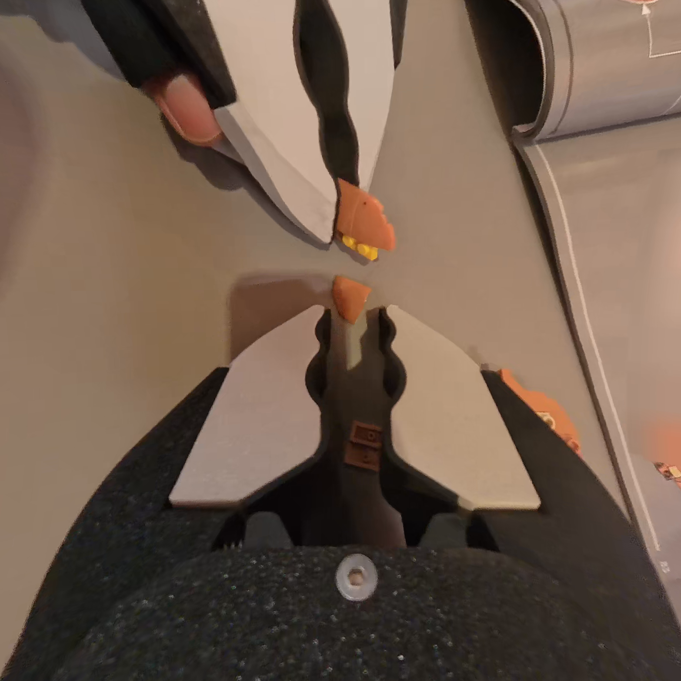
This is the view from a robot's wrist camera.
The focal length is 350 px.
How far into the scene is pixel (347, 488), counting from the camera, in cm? 14.0
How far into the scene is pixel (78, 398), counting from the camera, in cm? 14.7
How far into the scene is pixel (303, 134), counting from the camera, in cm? 10.7
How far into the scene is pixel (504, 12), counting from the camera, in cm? 16.5
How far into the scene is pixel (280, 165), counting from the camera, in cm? 10.8
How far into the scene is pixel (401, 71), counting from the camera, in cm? 16.2
